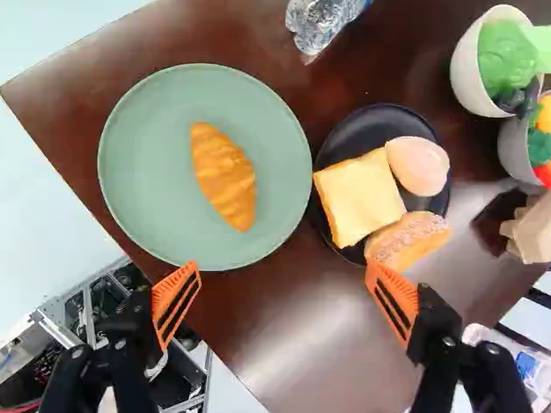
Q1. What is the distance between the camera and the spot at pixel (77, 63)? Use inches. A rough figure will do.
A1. 10 inches.

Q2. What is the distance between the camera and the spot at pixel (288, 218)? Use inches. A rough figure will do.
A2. 12 inches.

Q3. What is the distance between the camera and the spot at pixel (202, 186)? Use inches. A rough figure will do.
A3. 10 inches.

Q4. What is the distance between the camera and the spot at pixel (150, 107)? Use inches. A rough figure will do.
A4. 10 inches.

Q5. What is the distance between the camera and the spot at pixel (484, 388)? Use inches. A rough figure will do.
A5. 3 inches.

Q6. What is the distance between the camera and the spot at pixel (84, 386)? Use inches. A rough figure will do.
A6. 4 inches.

